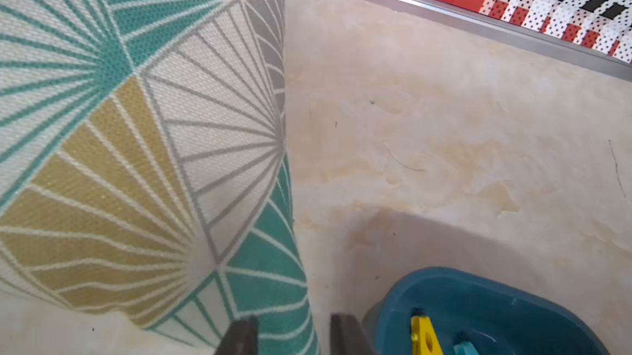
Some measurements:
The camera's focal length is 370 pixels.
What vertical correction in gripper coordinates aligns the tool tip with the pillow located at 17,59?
up: 5.0cm

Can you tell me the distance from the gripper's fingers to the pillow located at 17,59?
12.4cm

